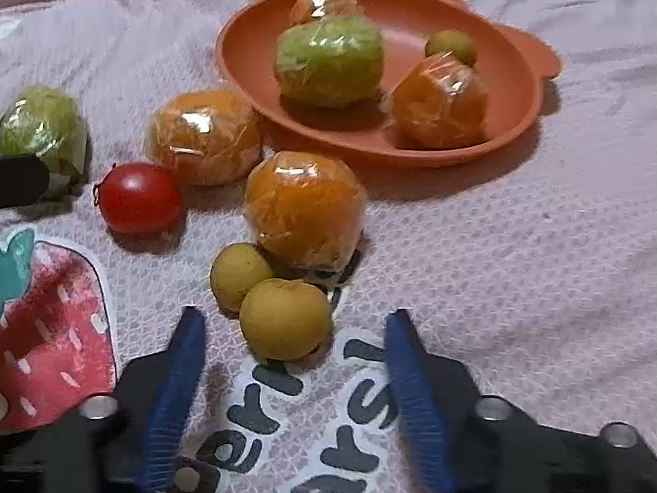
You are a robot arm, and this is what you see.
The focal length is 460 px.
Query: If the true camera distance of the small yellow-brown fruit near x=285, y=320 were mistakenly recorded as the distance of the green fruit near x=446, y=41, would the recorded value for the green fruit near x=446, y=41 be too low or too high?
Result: too low
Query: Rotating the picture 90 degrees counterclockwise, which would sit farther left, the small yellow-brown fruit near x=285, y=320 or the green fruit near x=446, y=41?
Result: the green fruit
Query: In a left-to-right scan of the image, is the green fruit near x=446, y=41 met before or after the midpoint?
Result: after
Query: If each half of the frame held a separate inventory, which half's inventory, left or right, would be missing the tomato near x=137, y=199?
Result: right
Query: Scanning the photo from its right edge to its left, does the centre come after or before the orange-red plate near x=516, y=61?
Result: after
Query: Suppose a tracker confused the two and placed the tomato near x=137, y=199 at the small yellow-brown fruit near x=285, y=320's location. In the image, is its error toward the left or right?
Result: right
